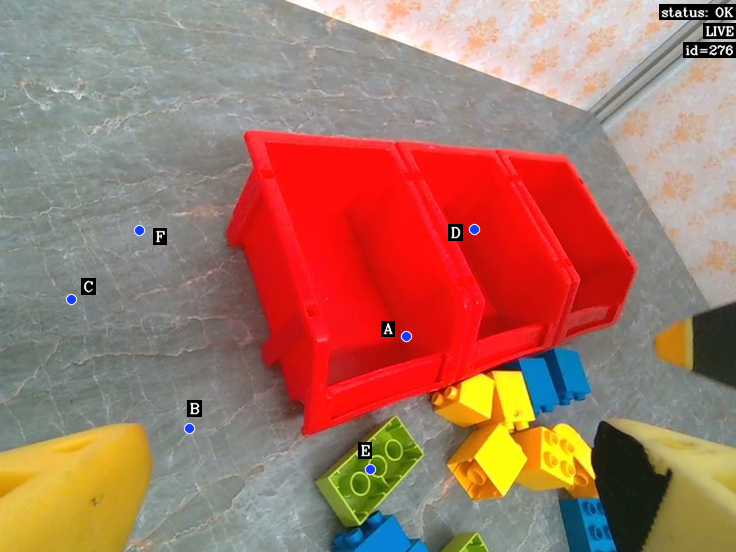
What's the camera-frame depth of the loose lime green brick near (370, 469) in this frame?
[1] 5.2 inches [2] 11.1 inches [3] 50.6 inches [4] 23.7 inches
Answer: 2
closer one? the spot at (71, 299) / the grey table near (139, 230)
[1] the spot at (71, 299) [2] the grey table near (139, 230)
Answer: 1
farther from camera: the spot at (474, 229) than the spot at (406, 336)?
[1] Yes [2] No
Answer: 1
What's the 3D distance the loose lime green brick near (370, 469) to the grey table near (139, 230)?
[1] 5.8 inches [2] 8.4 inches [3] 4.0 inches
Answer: 2
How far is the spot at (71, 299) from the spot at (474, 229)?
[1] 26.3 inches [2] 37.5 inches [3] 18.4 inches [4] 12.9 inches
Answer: 4
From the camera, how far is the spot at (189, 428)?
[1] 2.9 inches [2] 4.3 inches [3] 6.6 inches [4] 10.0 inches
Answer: 4
